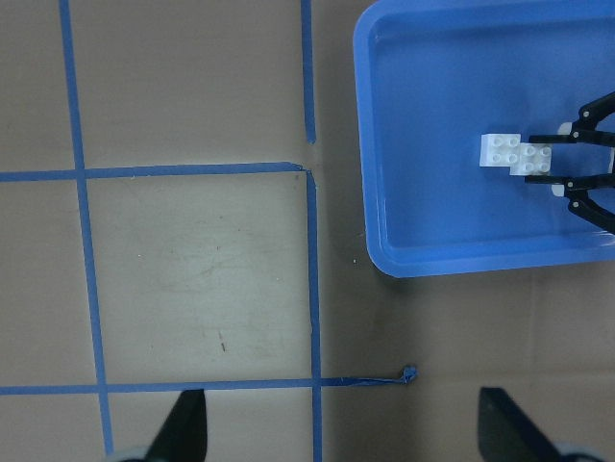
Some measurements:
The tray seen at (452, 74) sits 15.2 inches from the gripper's fingertips.
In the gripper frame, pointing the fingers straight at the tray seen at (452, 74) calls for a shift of 5.1 inches right and 7.2 inches up.
